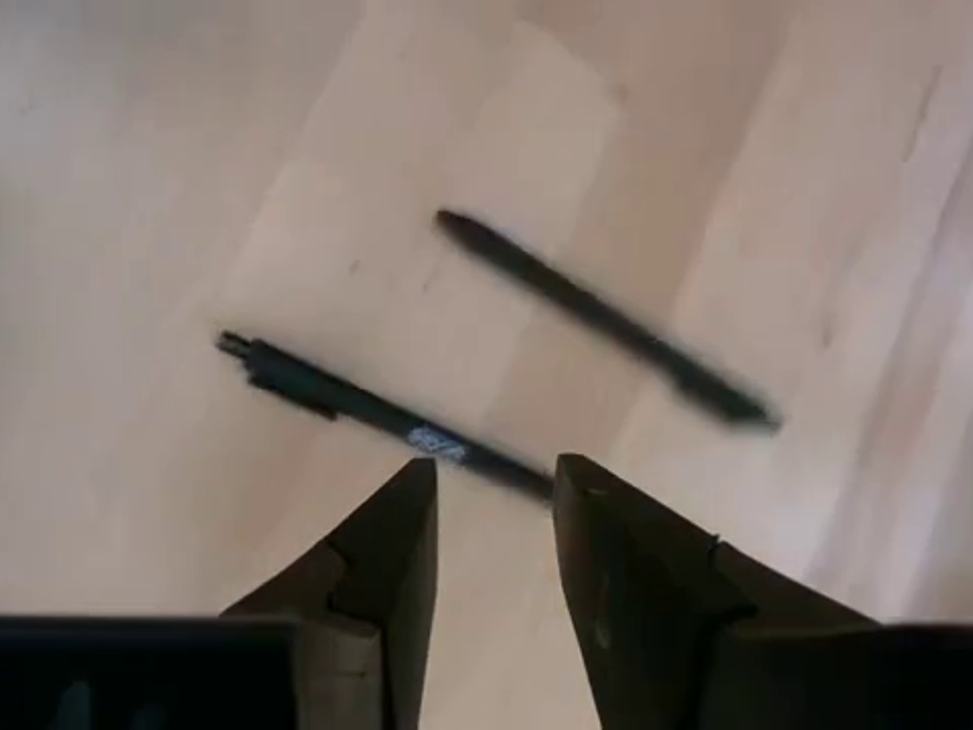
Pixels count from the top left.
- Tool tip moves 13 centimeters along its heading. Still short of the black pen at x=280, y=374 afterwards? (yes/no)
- no
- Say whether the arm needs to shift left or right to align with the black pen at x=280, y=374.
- Left, judging by the image.
